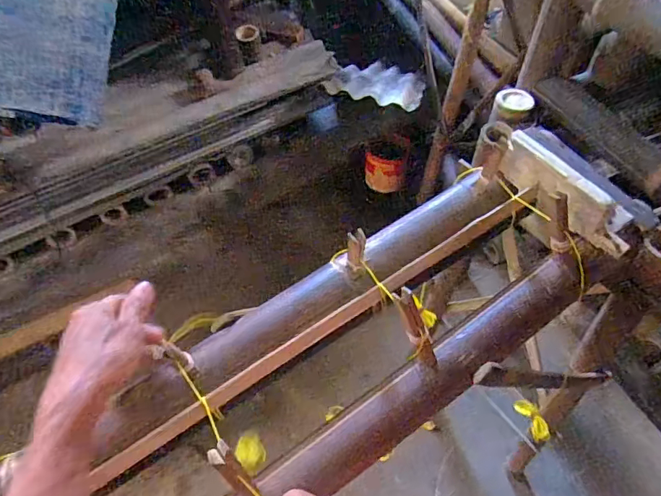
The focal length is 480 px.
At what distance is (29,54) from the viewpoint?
93.2cm

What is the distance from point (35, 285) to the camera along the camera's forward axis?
1.293m

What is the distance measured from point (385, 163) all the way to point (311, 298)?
3.778 feet

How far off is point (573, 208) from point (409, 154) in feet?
3.606

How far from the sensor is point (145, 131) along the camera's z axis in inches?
52.19

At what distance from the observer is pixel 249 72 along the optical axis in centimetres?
138.4

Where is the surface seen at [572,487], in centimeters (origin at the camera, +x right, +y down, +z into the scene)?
(57.6, 56.9, 111.0)

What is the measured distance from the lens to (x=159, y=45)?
4.168 feet

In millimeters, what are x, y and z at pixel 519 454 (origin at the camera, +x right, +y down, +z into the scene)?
(453, 493, 1123)

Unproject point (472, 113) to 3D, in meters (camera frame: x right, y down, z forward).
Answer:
(0.416, -0.392, 1.378)

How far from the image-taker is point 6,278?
1.264m

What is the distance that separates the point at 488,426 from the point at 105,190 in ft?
3.792

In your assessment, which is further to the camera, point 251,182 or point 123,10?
point 251,182

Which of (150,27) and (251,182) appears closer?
(150,27)

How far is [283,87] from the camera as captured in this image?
1427 mm

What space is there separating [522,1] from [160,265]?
4.005ft

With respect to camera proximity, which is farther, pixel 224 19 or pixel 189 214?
pixel 189 214

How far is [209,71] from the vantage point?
53.07 inches

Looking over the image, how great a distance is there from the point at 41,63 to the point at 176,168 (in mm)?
488

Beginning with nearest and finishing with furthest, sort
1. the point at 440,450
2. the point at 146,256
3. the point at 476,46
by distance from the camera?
the point at 440,450
the point at 476,46
the point at 146,256

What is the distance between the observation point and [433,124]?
4.760 feet

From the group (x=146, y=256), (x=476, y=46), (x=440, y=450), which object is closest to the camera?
(x=440, y=450)

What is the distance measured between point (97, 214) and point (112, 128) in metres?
0.230
